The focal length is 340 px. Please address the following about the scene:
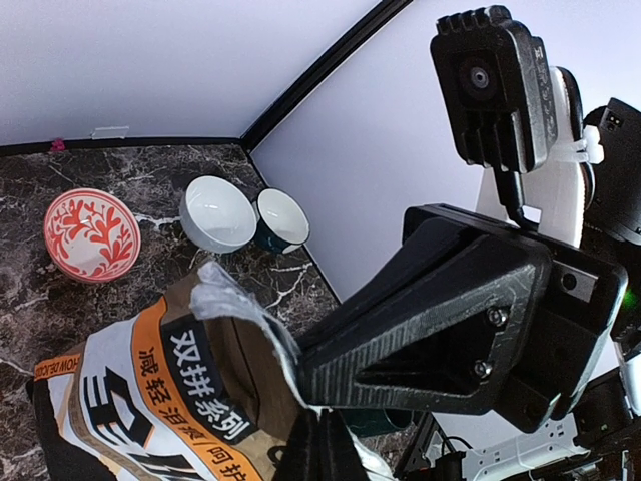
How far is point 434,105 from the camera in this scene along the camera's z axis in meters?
0.569

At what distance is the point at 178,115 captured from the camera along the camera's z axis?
55.4 centimetres

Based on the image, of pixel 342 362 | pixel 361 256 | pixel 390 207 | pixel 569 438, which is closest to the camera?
pixel 342 362

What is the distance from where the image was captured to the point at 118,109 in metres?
0.445

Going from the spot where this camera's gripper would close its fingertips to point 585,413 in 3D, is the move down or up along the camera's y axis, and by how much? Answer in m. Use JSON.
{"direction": "down", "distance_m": 0.155}

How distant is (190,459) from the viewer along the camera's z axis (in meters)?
0.120

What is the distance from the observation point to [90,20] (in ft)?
0.933

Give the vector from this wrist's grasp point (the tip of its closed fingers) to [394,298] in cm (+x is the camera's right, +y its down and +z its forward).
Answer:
(2.2, -3.8, 0.6)

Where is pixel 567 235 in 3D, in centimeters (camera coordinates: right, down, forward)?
(9.5, -0.2, 10.4)

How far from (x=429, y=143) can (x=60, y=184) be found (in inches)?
23.56

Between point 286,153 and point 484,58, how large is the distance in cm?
68.0

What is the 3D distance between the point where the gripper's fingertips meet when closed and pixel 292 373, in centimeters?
2.0

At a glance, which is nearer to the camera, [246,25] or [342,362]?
[342,362]

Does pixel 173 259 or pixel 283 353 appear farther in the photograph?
pixel 173 259

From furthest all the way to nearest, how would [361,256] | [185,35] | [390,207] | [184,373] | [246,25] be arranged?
[361,256]
[390,207]
[246,25]
[185,35]
[184,373]

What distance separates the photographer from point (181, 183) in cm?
52.9

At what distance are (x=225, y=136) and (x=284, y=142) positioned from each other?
0.432 feet

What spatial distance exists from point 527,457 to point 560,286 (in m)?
0.407

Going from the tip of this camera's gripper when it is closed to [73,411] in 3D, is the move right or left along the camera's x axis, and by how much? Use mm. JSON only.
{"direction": "left", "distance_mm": 132}

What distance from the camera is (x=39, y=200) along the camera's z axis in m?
0.330

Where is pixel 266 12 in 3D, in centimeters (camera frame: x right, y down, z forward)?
(-6.9, -35.4, 44.7)

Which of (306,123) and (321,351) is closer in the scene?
(321,351)

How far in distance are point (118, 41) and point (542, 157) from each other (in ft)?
1.530

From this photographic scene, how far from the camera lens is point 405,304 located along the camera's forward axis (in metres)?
0.095

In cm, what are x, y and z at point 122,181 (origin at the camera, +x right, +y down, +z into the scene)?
(-27.5, -8.7, 44.3)

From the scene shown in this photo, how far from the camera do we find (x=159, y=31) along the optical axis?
0.368 m

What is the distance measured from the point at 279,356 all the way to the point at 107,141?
534 mm
